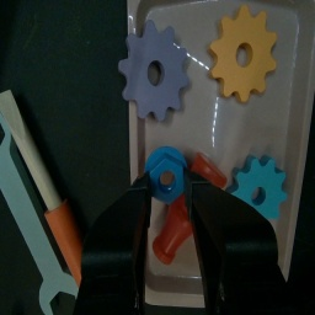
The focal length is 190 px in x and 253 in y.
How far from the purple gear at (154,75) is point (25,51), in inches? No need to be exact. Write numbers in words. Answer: Four inches.
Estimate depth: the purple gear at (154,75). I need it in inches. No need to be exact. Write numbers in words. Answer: Six inches.
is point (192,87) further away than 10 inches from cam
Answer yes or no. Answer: No.
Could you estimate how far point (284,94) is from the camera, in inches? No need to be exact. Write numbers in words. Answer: Six inches.
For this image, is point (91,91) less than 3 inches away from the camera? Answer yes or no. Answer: No.
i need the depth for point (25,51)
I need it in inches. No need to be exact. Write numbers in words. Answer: Six inches.
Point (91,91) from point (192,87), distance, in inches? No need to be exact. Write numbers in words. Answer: Three inches.
